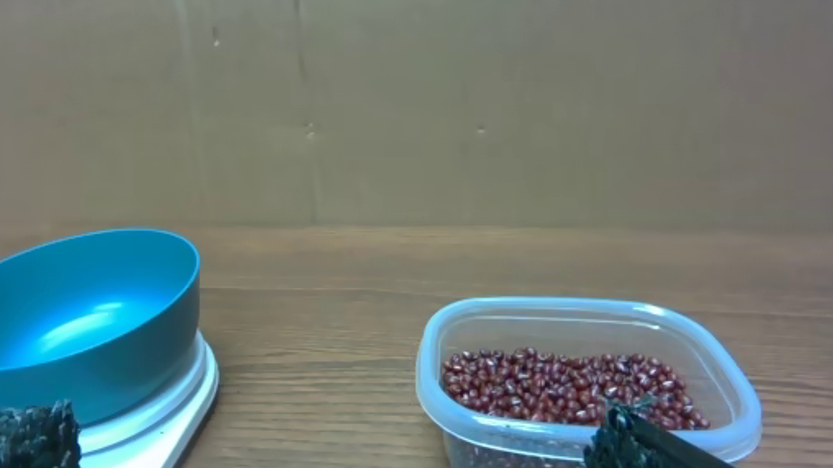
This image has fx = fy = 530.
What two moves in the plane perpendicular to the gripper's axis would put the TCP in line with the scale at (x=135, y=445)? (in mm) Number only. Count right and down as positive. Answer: [-122, 170]
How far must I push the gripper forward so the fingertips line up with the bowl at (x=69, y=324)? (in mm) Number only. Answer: 261
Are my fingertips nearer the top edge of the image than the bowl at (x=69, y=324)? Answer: no
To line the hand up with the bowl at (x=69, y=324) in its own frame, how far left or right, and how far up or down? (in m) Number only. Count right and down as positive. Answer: [-0.204, 0.152]
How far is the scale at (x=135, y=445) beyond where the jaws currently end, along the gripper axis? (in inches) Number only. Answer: 6.3
